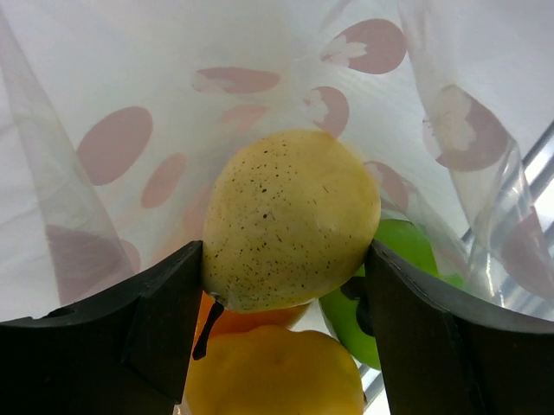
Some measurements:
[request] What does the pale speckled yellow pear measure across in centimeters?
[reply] 6.9 cm.
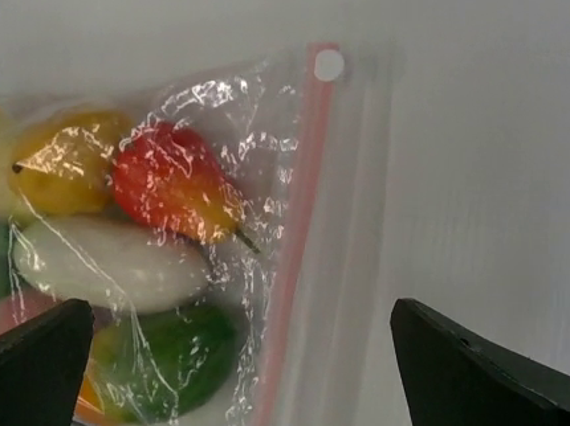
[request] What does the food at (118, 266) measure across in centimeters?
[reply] 4.8 cm.
